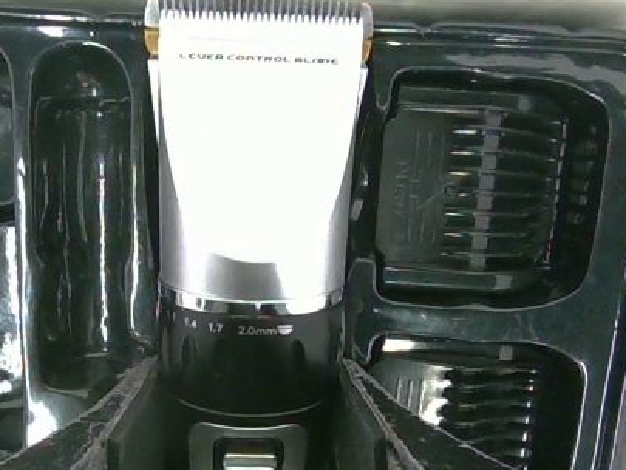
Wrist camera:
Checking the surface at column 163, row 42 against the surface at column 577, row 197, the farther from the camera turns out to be the surface at column 577, row 197.
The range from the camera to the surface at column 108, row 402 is 108 mm.
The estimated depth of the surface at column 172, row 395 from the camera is 132 mm.
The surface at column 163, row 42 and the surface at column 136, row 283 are 58 mm apart.
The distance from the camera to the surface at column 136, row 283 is 144 mm.
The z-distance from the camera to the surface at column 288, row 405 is 129 mm.
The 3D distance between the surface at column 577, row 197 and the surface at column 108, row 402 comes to 115 mm.
